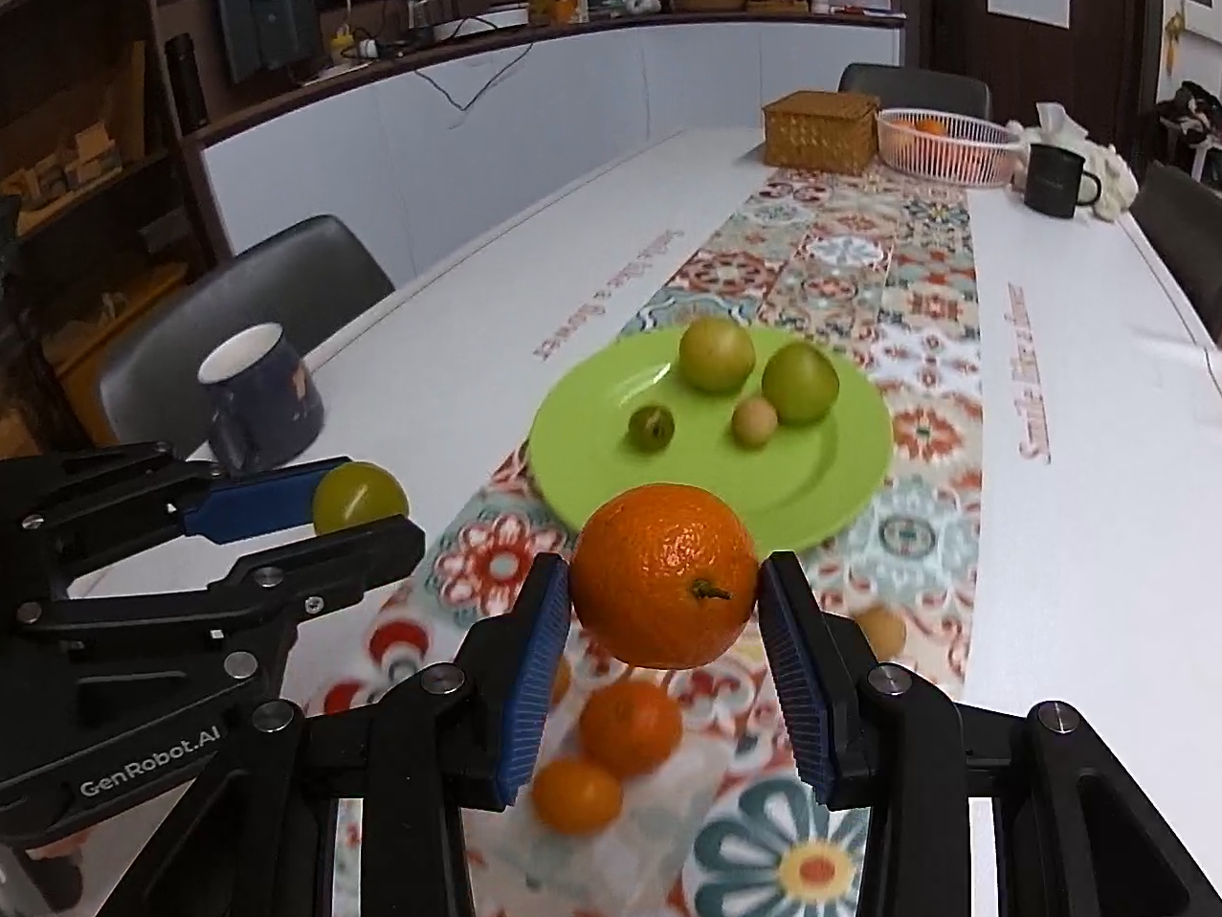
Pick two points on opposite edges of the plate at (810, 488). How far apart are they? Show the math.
True size ≈ 22.1 cm
Opposite edges: (538, 409), (890, 459)
Apparent size = √((890 − 538)² + (459 − 409)²) = 356 px
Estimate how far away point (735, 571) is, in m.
0.116
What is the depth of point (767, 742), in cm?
21.9
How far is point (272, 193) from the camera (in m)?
0.844
